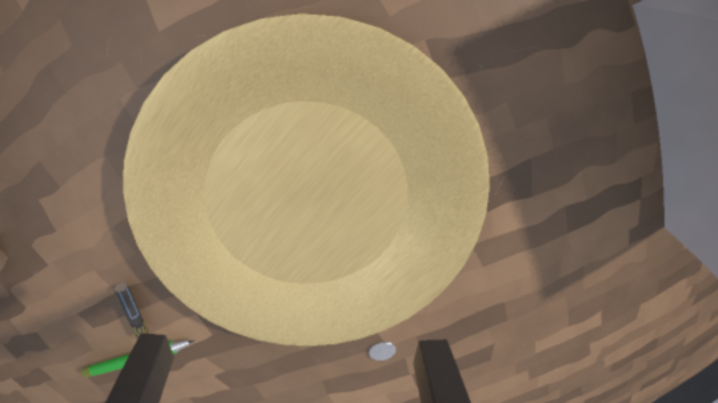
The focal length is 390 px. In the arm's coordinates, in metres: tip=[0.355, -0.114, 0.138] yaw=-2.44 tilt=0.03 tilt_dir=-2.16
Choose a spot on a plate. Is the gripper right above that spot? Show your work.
Plate: at (306, 180)
Where the gripper would land: (298, 187)
Error right in the picture ≈ 0.004 m
Error up in the picture ≈ 0.003 m
Picture right, in the arm's axes = (cos(yaw), sin(yaw)) = (cos(-2.44), sin(-2.44)) = (-0.764, -0.645)
Picture up, in the arm's axes = (-sin(yaw), cos(yaw)) = (0.645, -0.764)
Move = error right × picture right + error up × picture up = 0.004 × (-0.764, -0.645) + 0.003 × (0.645, -0.764) = (-0.001, -0.005) m
New position = tip + move = (0.355, -0.114) + (-0.001, -0.005) = (0.354, -0.119) m
Distance to move = √((-0.001)² + (-0.005)²) = 0.005 m
Lined up (within 0.02 m)? 0.005 < 0.02, so yes
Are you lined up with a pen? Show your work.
Pen: at (120, 360)
Where the gripper would land: (298, 187)
Error right in the picture ≈ -0.143 m
Error up in the picture ≈ -0.141 m
Picture right, in the arm's axes = (cos(yaw), sin(yaw)) = (cos(-2.44), sin(-2.44)) = (-0.764, -0.645)
Picture up, in the arm's axes = (-sin(yaw), cos(yaw)) = (0.645, -0.764)
Move = error right × picture right + error up × picture up = -0.143 × (-0.764, -0.645) + (-0.141) × (0.645, -0.764) = (0.018, 0.200) m
New position = tip + move = (0.355, -0.114) + (0.018, 0.200) = (0.373, 0.086) m
Distance to move = √(0.018² + 0.200²) = 0.201 m
Lined up (within 0.02 m)? 0.201 ≥ 0.02, so no
